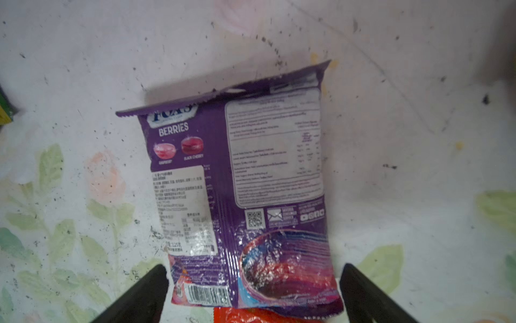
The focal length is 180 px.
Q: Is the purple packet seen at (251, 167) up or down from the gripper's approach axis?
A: Up
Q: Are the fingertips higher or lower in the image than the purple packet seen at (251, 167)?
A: Lower
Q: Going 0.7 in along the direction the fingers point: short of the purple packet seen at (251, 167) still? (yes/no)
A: Yes
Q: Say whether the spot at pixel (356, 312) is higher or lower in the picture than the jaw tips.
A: Lower
